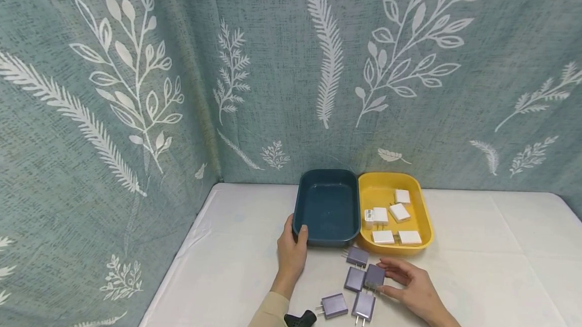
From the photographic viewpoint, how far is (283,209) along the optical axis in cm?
72.4

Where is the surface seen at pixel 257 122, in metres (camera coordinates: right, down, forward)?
(-0.076, -0.103, 0.564)

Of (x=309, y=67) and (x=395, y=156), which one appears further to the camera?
(x=395, y=156)

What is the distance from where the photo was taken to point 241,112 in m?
0.557

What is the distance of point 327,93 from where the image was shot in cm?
48.7

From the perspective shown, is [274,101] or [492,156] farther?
[492,156]

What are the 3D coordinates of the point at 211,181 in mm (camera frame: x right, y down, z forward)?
(-247, 63, 789)

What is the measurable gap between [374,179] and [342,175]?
10.1 cm

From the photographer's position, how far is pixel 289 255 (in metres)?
0.549

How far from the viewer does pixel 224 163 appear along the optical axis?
747 millimetres

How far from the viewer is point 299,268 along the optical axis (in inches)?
21.78

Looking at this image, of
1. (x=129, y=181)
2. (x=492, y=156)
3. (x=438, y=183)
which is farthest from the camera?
(x=438, y=183)

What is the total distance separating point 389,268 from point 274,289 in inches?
10.09

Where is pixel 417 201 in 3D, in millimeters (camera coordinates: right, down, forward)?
(339, 113, 658)

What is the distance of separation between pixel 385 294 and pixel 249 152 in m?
0.469

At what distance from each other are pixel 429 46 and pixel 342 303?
1.823ft

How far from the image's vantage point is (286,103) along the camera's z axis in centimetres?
50.9

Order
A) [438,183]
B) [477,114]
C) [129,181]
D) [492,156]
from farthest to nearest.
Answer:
[438,183], [492,156], [477,114], [129,181]

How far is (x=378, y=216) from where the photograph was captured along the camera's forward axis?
63.1cm

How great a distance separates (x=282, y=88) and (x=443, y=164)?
45.7 centimetres

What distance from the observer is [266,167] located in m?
0.709

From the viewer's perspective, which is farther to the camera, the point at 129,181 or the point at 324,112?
the point at 324,112

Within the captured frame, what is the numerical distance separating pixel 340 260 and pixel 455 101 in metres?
0.456
